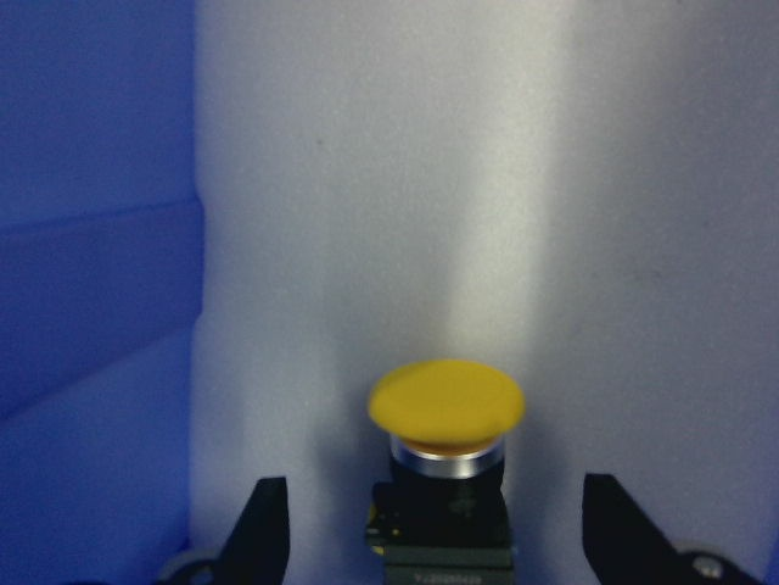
[request] Find the distance between the yellow-capped button and the camera.
[A] 4.7 centimetres
[B] 8.2 centimetres
[C] 24.4 centimetres
[D] 14.1 centimetres
[reply] [D] 14.1 centimetres
[request] What's the vertical misalignment between the gripper heading and the yellow-capped button, seen in the wrist cam?
[A] up 3.1 centimetres
[B] down 3.1 centimetres
[reply] [A] up 3.1 centimetres
